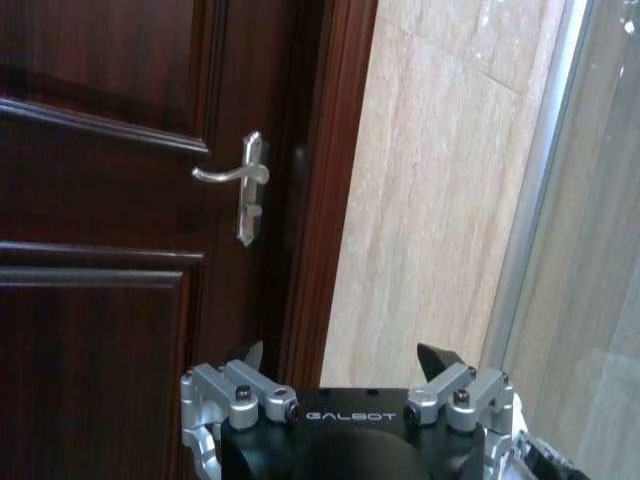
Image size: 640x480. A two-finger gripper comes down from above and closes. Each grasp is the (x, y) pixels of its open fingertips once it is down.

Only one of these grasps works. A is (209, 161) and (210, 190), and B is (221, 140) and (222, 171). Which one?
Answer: A

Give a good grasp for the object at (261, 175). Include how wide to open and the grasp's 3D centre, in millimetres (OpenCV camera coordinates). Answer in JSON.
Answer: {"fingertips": [[232, 159], [232, 189]], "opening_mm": 36, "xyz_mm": [-152, -85, 528]}

